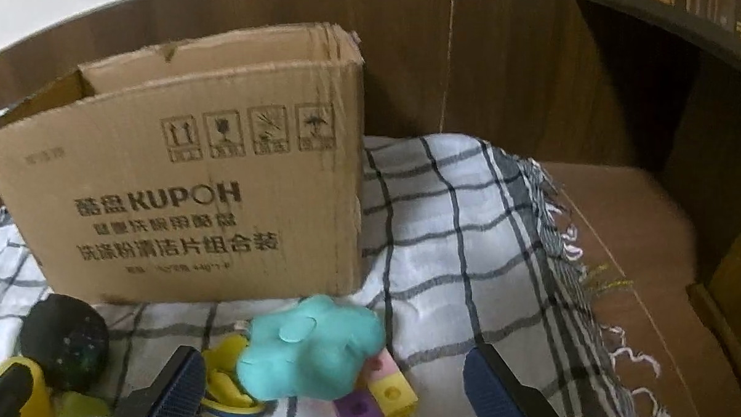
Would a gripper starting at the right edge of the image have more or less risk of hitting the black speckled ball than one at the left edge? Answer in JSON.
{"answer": "less"}

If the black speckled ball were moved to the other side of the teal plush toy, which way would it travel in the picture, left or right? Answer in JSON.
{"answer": "right"}

